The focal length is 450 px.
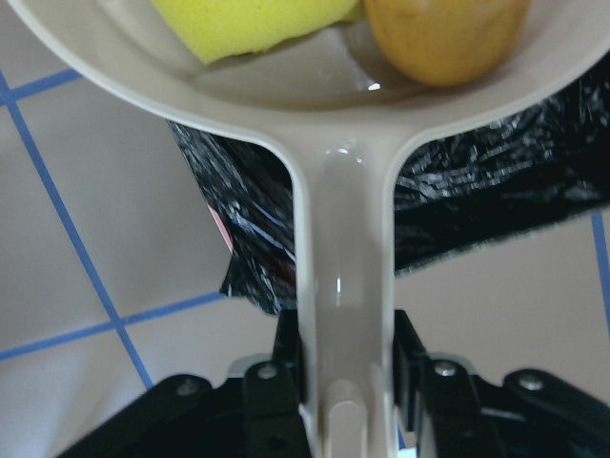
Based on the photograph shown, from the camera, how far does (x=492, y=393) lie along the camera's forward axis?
108 mm

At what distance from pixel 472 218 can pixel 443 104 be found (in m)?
0.195

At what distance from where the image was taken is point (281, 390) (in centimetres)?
10.3

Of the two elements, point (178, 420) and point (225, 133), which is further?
point (225, 133)

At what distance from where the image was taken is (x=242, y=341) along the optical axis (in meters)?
0.460

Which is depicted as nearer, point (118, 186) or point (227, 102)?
point (227, 102)

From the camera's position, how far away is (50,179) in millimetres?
418

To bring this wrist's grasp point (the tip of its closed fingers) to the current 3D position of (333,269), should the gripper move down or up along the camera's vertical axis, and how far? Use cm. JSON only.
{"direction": "up", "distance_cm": 2.6}

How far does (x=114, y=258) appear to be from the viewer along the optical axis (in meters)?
0.438

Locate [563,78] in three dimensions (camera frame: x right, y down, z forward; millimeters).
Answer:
(77, -46, 136)

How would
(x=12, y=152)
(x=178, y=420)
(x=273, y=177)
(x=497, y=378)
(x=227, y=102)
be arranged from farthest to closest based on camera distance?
(x=497, y=378) > (x=12, y=152) > (x=273, y=177) > (x=227, y=102) > (x=178, y=420)

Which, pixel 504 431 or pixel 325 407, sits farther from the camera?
pixel 325 407

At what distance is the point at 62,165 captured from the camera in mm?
414

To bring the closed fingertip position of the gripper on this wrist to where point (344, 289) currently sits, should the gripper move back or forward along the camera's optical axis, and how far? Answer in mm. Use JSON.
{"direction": "back", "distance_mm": 18}

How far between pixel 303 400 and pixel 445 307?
33.1 cm

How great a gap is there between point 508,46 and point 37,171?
16.44 inches

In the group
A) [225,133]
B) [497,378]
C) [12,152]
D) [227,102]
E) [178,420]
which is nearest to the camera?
[178,420]

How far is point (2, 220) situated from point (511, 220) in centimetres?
45.8

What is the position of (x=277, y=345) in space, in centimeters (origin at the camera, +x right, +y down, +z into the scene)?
(-1.0, 3.4, 13.0)

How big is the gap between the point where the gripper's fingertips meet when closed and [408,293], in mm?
290

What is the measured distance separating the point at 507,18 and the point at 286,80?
0.084 m

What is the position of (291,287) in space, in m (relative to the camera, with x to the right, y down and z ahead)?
(-0.016, 0.043, 0.322)

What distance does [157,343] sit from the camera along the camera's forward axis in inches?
18.29

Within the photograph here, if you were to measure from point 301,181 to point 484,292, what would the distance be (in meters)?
0.351

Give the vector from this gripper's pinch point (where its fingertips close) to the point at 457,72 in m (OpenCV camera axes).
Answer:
(0.040, -0.094, 0.001)

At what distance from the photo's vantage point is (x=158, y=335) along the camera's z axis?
0.462 metres

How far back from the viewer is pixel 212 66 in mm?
179
